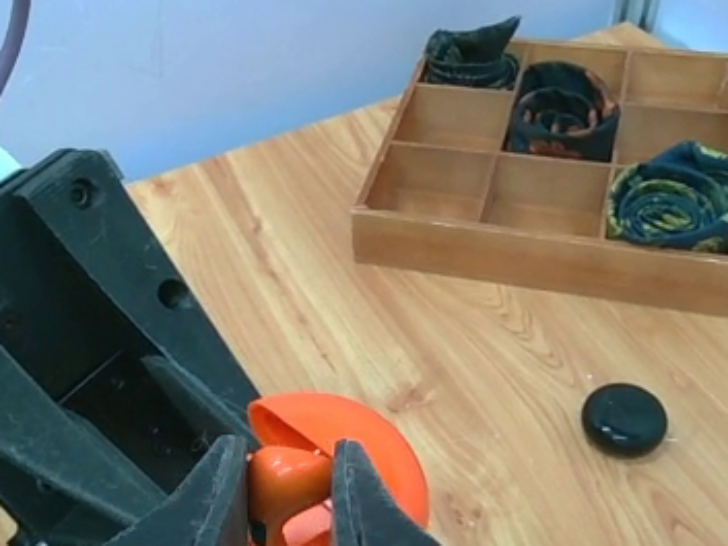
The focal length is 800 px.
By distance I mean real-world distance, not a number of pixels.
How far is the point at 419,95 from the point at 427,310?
21.4cm

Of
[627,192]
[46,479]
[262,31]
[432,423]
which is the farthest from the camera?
[262,31]

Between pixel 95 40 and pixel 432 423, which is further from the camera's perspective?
pixel 95 40

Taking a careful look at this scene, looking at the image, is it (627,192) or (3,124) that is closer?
(627,192)

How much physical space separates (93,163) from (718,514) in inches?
15.69

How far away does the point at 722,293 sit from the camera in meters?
0.54

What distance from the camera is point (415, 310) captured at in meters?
0.57

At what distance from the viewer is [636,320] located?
1.823 feet

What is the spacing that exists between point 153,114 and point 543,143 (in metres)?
0.33

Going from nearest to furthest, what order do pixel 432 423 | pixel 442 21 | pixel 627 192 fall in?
1. pixel 432 423
2. pixel 627 192
3. pixel 442 21

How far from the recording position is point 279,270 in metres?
0.61

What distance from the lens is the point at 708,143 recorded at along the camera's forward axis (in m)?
0.65

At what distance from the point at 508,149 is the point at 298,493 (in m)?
0.53

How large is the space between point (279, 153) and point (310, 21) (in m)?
0.12

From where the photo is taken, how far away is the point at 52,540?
19.9 centimetres

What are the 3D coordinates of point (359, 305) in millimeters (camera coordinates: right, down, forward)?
(-3, 25, 579)

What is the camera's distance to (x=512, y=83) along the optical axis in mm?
700

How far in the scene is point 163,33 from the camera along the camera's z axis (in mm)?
673

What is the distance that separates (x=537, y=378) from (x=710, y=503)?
0.417 ft

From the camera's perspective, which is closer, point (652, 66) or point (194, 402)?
point (194, 402)

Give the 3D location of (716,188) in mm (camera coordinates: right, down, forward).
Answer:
(239, -56, 562)

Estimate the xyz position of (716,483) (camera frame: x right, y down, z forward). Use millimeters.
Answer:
(203, 122, 461)

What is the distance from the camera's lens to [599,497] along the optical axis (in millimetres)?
457
